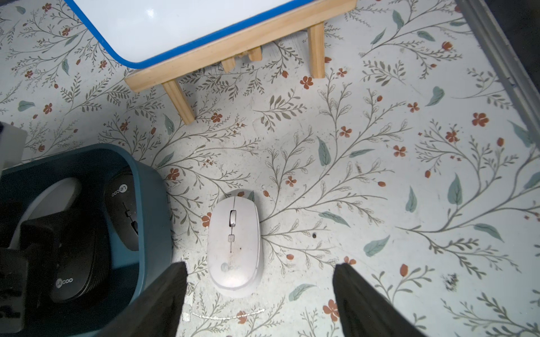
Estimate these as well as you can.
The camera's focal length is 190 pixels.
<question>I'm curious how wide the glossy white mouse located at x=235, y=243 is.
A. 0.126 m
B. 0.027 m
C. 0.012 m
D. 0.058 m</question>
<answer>D</answer>
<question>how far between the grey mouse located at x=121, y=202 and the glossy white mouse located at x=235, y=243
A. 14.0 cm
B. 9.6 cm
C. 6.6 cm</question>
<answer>A</answer>
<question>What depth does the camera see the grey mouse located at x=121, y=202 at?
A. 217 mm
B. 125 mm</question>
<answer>A</answer>
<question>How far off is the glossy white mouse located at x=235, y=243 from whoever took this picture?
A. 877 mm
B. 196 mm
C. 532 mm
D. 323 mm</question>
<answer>B</answer>
